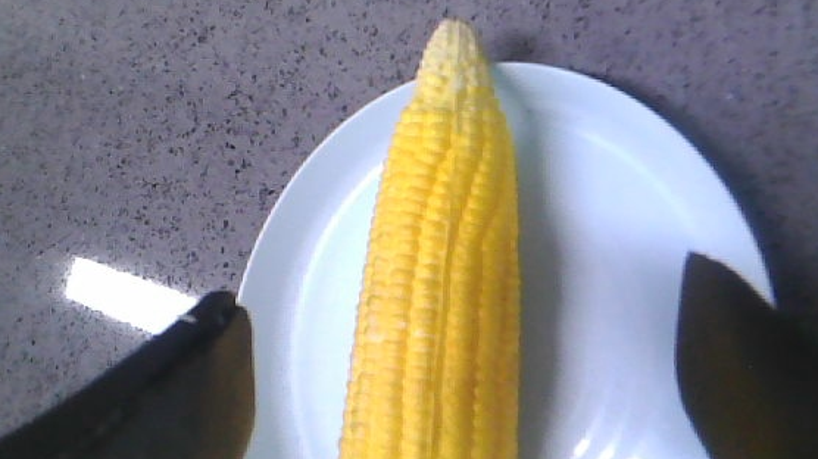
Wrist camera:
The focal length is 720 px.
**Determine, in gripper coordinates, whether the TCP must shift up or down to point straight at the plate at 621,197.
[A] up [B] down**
B

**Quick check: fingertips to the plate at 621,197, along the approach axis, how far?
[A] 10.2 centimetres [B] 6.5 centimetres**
A

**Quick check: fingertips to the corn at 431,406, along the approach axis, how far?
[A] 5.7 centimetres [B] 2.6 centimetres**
A

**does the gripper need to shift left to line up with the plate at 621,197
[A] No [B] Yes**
A

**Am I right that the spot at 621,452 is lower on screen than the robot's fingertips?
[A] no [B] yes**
B

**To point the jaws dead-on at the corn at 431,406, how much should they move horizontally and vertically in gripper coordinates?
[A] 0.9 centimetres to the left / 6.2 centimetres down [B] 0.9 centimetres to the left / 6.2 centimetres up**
A

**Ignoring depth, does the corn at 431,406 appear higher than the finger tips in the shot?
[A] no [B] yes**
A

